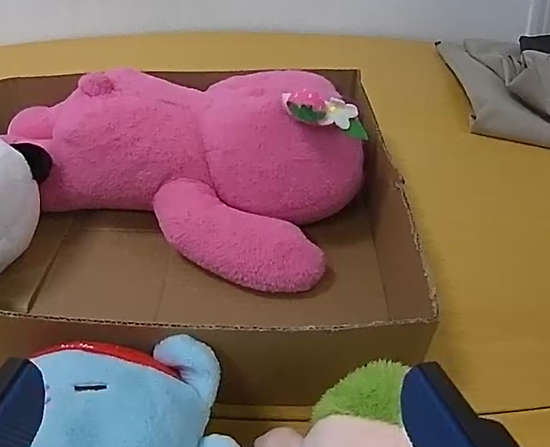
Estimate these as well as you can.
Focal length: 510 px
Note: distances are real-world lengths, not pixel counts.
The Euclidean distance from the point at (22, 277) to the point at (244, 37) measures 0.67 metres.
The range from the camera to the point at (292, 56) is 0.83 metres.
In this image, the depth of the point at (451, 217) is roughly 0.48 metres.
